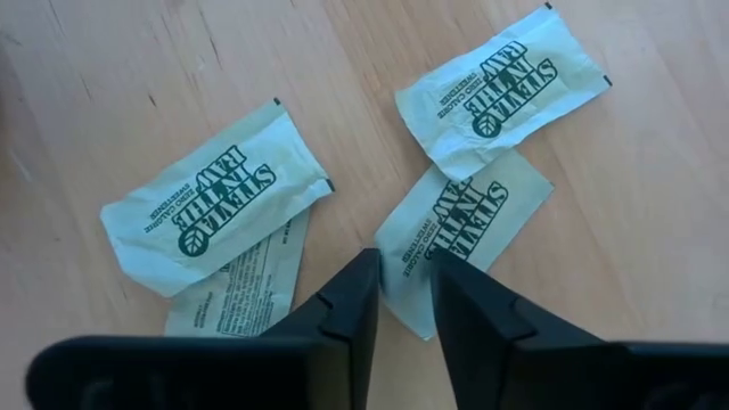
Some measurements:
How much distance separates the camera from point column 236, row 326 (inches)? 3.8
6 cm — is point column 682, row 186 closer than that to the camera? nope
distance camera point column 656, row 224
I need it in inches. 4.1
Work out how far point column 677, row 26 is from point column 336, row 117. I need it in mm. 104
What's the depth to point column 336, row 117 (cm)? 10.0
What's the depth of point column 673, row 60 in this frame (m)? 0.107
